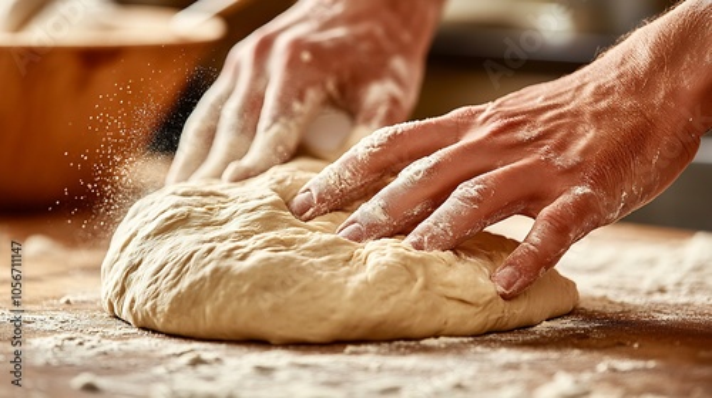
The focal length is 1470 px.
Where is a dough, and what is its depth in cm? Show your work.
Position in the image: (302, 270)
Edge pixels: (110, 249), (576, 300)
Size in pixels = sqrt((576 - 110)^2 + (300 - 249)^2) = 469 px
Actual size: about 24.0 cm
Distance = focal length * actual size / size in pixels = 1470 * 24.0 / 469 = 75.2 cm
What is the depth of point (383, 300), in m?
0.733
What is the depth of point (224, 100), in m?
0.959
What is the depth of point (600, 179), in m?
0.771
